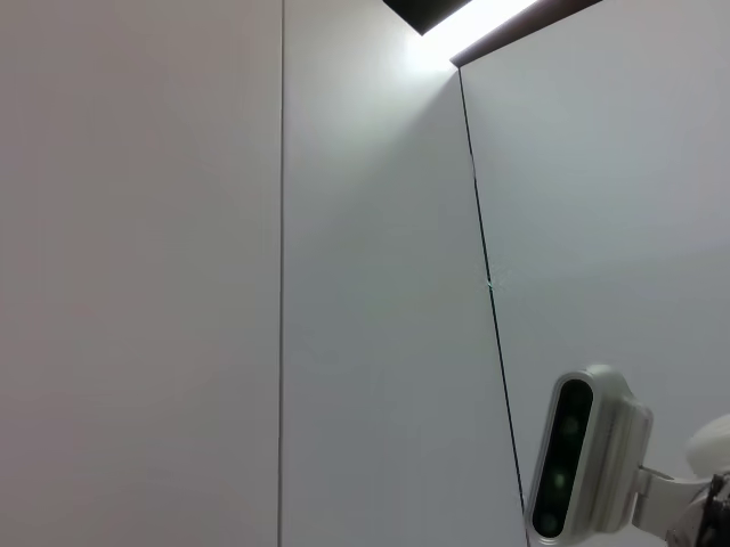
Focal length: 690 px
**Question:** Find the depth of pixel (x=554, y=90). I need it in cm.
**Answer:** 105.5 centimetres

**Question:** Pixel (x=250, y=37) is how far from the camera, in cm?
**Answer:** 72.1 centimetres

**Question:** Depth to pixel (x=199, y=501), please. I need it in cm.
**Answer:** 52.2 centimetres

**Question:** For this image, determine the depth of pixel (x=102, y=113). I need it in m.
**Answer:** 0.540 metres

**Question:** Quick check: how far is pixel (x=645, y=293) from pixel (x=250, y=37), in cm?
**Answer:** 57.2 centimetres

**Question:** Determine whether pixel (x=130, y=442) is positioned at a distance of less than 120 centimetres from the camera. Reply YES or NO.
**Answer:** YES

